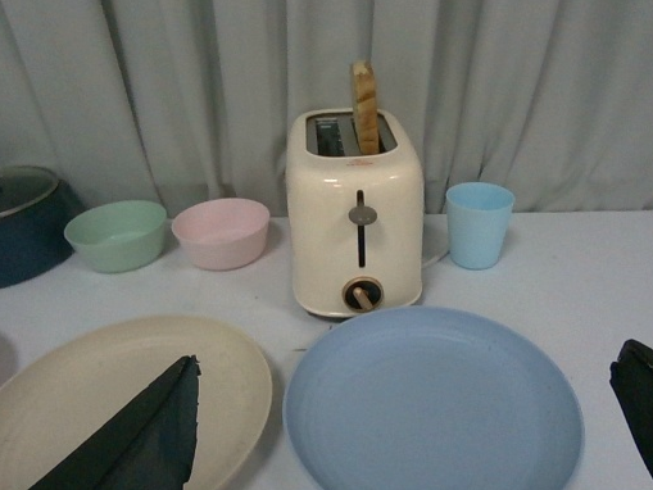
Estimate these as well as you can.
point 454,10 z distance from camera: 22.4 inches.
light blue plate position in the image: 432,431
